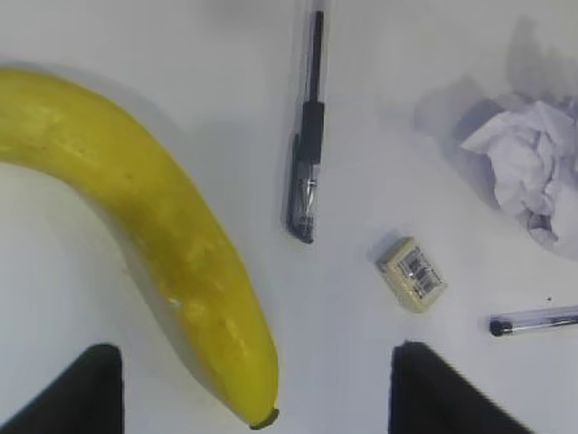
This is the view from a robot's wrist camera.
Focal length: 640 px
> What's the z-distance of the yellow eraser from the camera (centimeters)? A rough figure will do. Tell me briefly.
About 32 cm from the camera.
> How far must the arm move sideways so the gripper is aligned with the yellow eraser (centimeters)? A rough figure will do. Tell me briefly.
That's 8 cm right.
> Which way and how far, on each of its three axes, should the hand travel to reach the yellow banana (centimeters)? A rough figure will do. Tell me briefly.
That's 8 cm left, 2 cm up and 13 cm forward.
